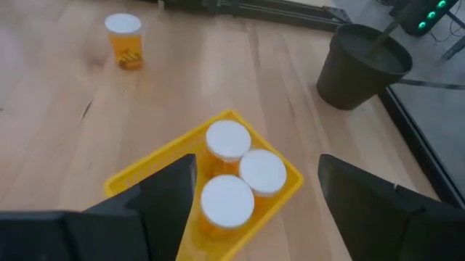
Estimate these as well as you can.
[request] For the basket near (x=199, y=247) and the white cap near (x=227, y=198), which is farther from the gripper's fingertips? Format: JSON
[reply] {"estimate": "basket"}
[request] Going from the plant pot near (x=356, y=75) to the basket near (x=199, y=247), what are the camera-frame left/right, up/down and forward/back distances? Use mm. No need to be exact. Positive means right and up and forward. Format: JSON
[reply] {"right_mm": -210, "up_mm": -195, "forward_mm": -103}
